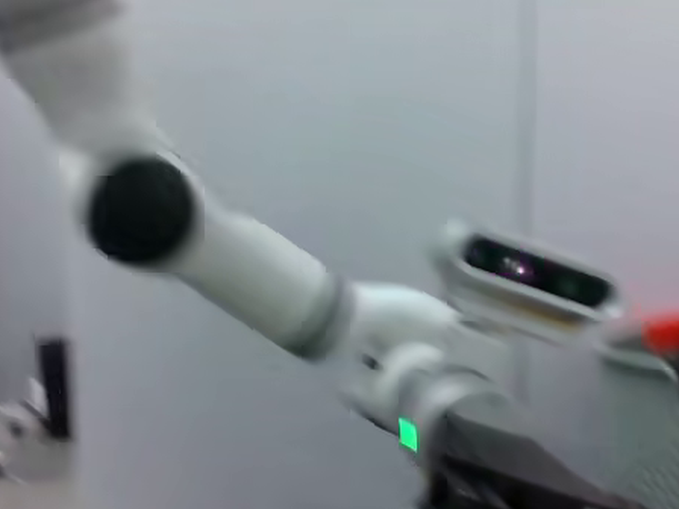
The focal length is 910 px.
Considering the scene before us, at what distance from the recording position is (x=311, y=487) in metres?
0.792

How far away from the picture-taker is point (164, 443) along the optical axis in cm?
78.9

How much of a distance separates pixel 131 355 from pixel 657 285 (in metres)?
0.450

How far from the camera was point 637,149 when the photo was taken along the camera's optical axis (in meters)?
0.765

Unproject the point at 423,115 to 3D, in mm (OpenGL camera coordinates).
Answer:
(70, 115, -758)

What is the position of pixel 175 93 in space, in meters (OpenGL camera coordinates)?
(-0.133, 0.131, -0.750)

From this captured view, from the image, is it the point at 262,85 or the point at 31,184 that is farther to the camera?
the point at 31,184

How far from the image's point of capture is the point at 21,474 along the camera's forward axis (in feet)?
8.961

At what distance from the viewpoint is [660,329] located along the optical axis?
0.750m

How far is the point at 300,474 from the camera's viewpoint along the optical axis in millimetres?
791

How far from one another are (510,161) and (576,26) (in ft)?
0.396

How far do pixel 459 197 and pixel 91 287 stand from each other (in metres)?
0.316

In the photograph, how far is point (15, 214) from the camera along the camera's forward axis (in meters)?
3.070

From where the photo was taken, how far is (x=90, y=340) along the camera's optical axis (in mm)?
778

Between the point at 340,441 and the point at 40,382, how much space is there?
99.00 inches

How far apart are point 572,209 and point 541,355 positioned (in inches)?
5.01

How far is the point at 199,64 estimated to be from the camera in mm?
747

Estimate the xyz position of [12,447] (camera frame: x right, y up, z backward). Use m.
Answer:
(-1.028, -0.609, -2.940)

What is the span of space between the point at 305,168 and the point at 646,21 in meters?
0.303

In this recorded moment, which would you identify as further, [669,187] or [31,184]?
[31,184]
